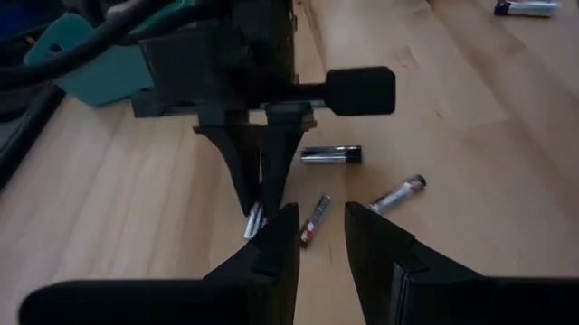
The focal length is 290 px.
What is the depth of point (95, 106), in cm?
38.9
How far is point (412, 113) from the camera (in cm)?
25.3
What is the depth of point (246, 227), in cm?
22.5
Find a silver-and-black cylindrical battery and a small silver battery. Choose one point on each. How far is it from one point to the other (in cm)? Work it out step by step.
Silver-and-black cylindrical battery: pixel (340, 153), depth ≈ 24.4 cm
Small silver battery: pixel (389, 201), depth ≈ 20.8 cm
Difference across the image ≈ 4.6 cm
Depth difference = 24.4 − 20.8 = 3.6 cm
Straight-line distance = √(difference across the image² + depth difference²) = √(4.6² + 3.6²) = 5.8 cm
